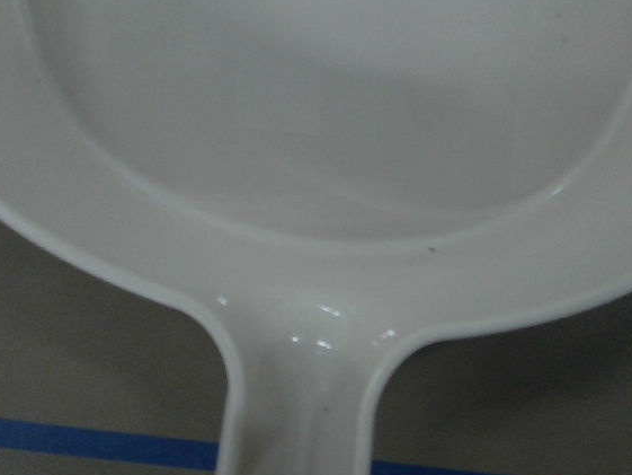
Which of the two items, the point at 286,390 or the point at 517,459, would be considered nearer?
the point at 286,390

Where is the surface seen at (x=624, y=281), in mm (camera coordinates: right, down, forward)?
(85, 12, 145)

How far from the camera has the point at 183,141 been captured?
16.4 cm

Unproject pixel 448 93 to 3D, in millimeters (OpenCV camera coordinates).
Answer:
(42, -46, 168)

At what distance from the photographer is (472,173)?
0.170 m

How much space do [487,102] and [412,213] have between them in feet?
0.139

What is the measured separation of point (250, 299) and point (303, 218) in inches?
1.29

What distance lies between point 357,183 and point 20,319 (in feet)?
0.383

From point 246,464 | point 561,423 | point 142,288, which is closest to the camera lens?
point 142,288

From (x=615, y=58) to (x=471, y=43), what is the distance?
0.047m

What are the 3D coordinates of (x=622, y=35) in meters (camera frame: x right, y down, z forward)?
(0.098, -0.065, 0.170)

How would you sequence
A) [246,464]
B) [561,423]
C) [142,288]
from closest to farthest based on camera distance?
1. [142,288]
2. [246,464]
3. [561,423]

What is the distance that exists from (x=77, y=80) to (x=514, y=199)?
0.469ft

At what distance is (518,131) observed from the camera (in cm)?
17.0

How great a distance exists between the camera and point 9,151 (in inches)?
5.83

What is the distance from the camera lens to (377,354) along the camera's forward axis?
155 mm

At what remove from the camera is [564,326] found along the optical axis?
0.579 feet

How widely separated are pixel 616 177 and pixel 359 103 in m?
0.085

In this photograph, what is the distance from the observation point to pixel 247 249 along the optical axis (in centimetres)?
16.3

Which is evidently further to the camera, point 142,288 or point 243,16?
point 243,16

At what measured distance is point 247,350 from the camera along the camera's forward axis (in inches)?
5.94

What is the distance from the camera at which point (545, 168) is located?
17.2 centimetres
